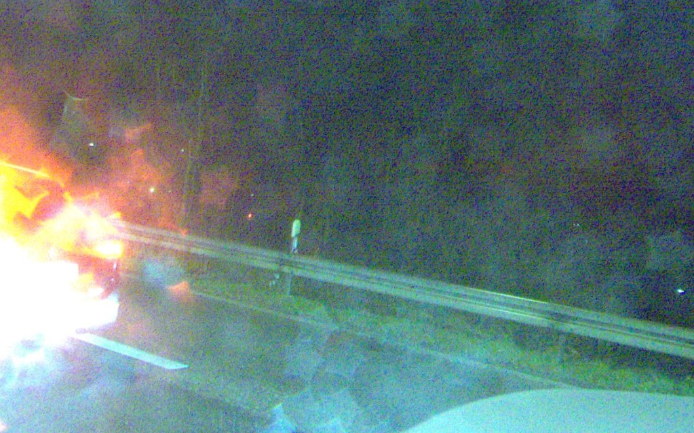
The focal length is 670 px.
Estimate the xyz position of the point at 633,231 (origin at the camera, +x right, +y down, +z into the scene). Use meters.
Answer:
(5.81, 0.29, 13.87)

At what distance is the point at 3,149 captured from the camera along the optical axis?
22867 millimetres

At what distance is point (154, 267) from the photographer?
11608 mm

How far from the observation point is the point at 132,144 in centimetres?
1792

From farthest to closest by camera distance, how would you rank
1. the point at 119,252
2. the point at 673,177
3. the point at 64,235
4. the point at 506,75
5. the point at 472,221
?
the point at 673,177, the point at 506,75, the point at 472,221, the point at 119,252, the point at 64,235

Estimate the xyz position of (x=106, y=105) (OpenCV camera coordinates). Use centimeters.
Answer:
(-673, -298, 1841)

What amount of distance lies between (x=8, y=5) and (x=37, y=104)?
59.4 ft

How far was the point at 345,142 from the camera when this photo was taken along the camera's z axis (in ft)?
50.6

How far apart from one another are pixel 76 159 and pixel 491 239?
1177 centimetres

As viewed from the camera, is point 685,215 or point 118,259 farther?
point 685,215

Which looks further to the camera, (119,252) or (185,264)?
(185,264)

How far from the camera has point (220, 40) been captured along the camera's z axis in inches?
598

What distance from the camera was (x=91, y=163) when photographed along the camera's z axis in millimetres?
22282

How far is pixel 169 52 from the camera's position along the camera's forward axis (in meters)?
15.9

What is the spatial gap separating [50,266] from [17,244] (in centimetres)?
32

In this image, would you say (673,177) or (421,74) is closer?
(421,74)

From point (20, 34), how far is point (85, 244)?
4093 cm

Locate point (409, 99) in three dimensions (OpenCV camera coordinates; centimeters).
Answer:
(143, -262, 1549)

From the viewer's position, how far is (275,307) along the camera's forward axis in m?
9.56

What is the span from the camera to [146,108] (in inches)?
782

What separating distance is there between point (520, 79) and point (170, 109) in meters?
8.32

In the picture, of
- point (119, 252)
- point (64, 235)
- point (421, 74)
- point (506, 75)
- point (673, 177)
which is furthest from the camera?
point (673, 177)

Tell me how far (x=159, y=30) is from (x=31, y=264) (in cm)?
1312
